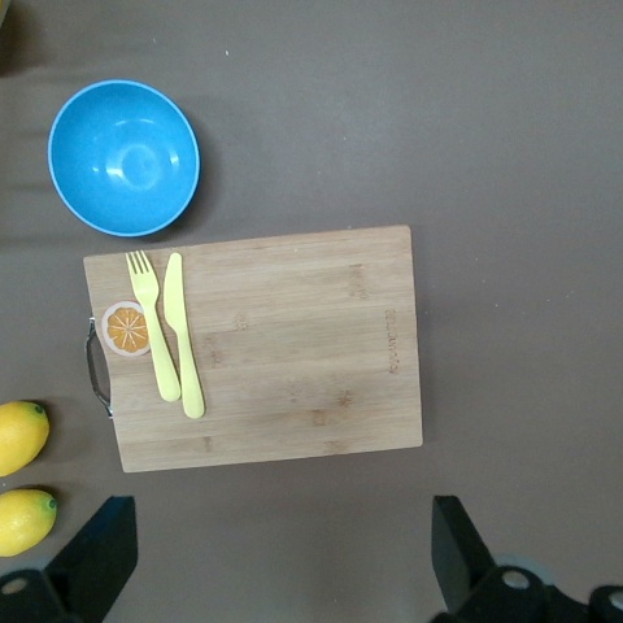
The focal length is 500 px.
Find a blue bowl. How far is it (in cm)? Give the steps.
Pixel: (123, 158)
Edge pixels: (123, 81), (123, 235)
Apparent span = 235 - 81 = 154 px
True span ≈ 13.5 cm
Depth = focal length * true span / apparent span = 500 * 13.5 / 154 = 43.8 cm
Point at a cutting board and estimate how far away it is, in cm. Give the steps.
Pixel: (303, 321)
Edge pixels: (106, 362), (415, 336)
Apparent span = sqrt((415 - 106)^2 + (362 - 336)^2) = 310 px
True span ≈ 32.3 cm
Depth = focal length * true span / apparent span = 500 * 32.3 / 310 = 52.1 cm
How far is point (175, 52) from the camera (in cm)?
47.9
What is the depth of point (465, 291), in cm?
52.7
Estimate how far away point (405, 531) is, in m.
0.578
